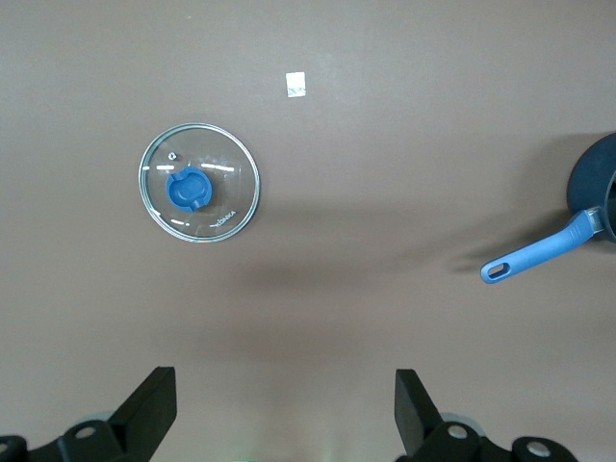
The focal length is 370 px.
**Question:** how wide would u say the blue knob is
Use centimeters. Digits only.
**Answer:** 6.0

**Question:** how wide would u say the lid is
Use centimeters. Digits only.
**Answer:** 17.2

